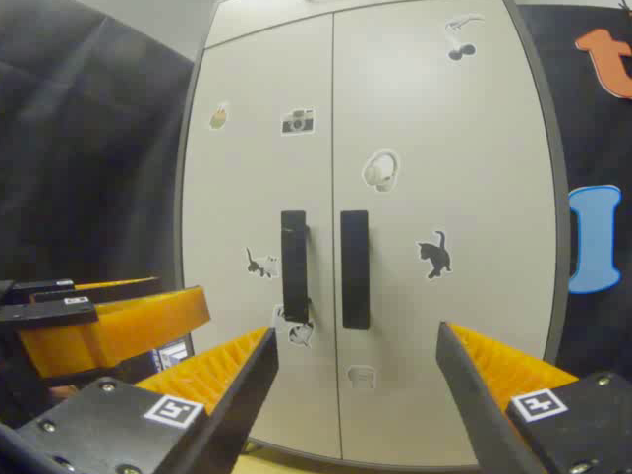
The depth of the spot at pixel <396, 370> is 13.6 in.
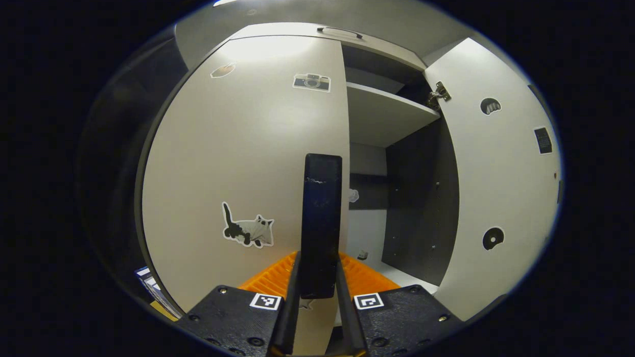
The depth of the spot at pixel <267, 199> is 5.7 in.
